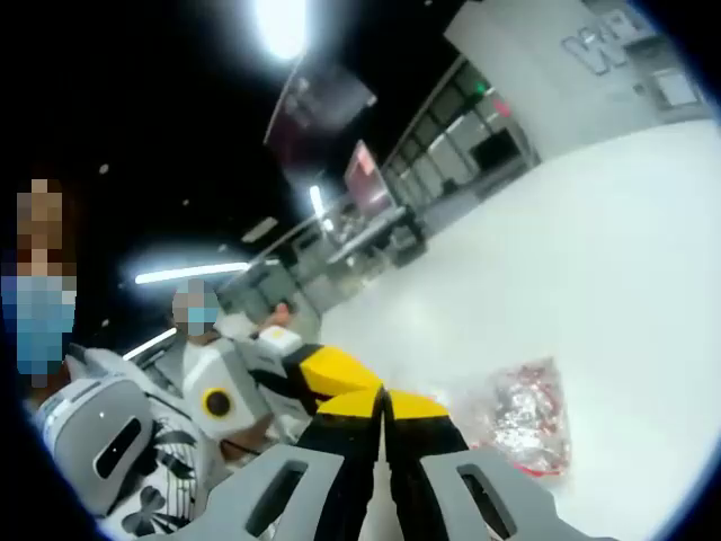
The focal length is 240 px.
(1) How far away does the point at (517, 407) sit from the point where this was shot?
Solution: Close to 11 centimetres.
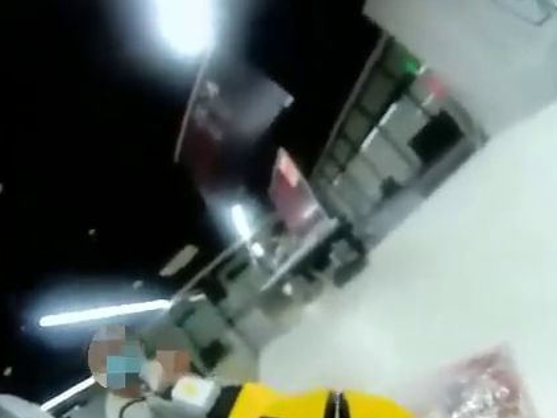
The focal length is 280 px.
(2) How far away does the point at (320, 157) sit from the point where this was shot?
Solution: Close to 577 centimetres.
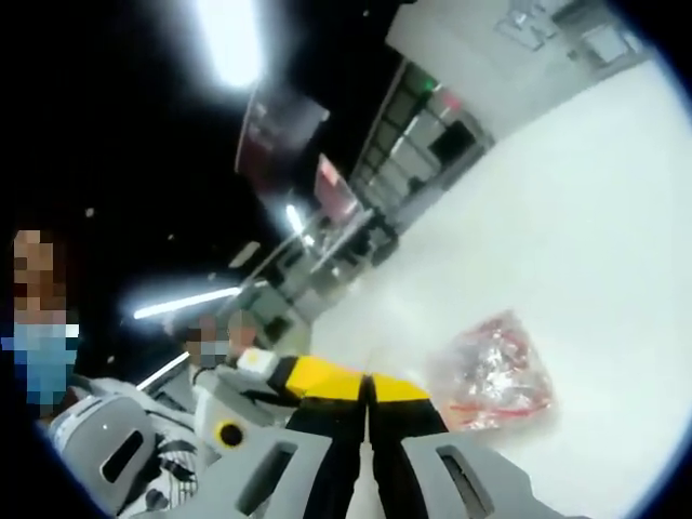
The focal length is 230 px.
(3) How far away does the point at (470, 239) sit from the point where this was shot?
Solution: Close to 30 centimetres.
